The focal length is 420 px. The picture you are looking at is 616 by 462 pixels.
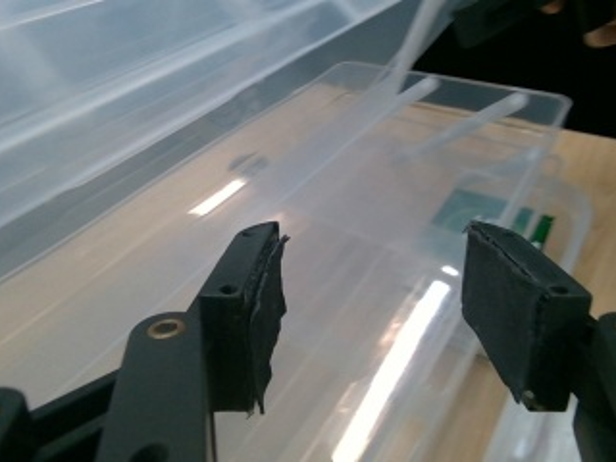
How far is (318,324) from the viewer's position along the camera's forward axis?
341 mm

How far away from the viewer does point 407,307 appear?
342mm

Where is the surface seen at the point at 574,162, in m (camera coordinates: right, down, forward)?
(0.306, -0.079, 0.460)

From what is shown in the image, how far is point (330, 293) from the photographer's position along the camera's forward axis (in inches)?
14.31

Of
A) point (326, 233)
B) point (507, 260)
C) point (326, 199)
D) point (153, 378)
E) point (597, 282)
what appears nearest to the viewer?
point (153, 378)

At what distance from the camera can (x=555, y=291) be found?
0.226ft

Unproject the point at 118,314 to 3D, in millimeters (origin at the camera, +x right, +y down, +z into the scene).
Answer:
(-167, 74, 377)

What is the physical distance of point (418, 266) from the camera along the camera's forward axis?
0.37 metres

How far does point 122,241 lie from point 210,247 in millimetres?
103

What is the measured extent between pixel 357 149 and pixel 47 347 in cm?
39.2

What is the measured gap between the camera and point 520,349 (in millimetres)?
74

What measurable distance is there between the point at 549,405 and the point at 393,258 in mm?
315

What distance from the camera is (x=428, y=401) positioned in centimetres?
28.1

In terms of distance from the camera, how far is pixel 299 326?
342 millimetres

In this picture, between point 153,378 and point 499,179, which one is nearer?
point 153,378

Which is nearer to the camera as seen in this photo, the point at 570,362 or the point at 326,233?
the point at 570,362

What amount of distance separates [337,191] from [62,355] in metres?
0.30
